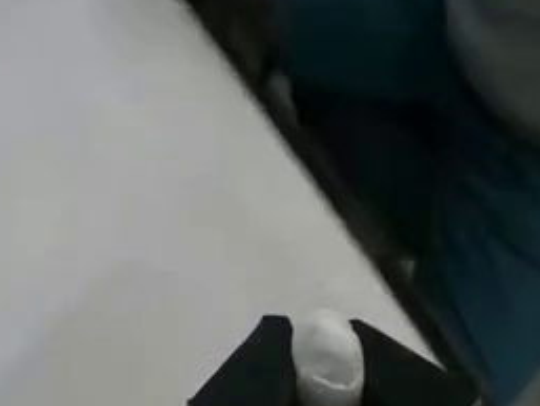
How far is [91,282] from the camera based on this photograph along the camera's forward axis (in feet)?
0.814

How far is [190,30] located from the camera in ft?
1.031

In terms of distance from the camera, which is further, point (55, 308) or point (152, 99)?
point (152, 99)

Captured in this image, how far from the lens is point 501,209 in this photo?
600 mm

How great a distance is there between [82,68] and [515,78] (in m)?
0.386

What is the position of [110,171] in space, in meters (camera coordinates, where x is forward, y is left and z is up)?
(0.270, 0.063, 0.012)

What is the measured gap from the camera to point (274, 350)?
91 mm

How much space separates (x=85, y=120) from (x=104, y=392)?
10.7 centimetres

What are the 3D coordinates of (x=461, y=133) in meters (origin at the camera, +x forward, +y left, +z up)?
(0.635, -0.175, 0.063)

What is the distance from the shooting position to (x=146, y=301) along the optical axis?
25.4 centimetres

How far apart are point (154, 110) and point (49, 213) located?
66 mm

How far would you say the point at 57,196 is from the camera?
0.255m

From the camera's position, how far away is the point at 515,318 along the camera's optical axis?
0.597m

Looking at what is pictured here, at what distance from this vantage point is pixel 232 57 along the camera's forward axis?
1.027ft

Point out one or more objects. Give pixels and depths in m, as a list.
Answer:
- whitish garlic bulb [324,358]: 0.089 m

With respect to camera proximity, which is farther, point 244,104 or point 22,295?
point 244,104

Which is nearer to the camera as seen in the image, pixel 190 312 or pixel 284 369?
pixel 284 369

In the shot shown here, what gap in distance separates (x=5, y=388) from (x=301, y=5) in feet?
1.638
